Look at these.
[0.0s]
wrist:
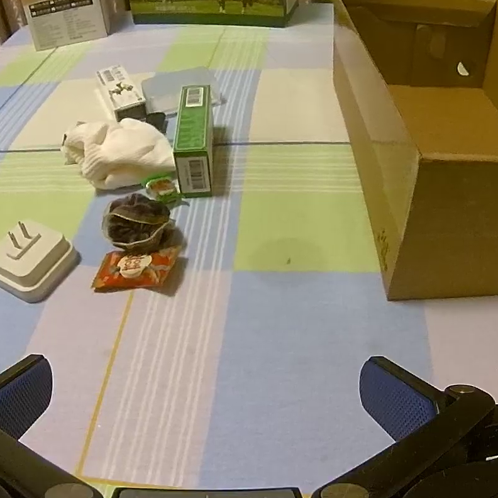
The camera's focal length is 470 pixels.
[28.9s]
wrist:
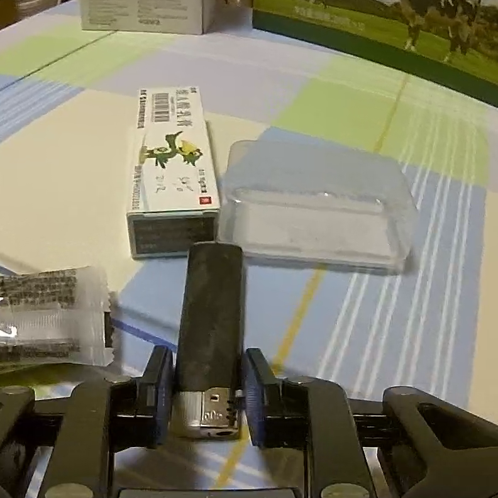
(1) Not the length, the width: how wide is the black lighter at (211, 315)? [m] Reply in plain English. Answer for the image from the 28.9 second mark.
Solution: Just about 0.021m.
